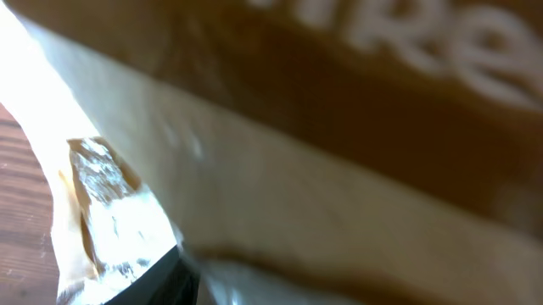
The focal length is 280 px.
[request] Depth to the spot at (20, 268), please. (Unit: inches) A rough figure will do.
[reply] ~5 in
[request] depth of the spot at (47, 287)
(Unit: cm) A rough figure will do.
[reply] ~13 cm
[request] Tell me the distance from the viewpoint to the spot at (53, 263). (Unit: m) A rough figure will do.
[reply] ~0.12 m
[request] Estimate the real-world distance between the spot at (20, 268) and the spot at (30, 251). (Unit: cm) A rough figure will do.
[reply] ~2 cm
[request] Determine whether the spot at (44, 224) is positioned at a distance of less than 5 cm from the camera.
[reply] no
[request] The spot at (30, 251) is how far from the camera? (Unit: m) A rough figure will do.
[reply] ~0.12 m
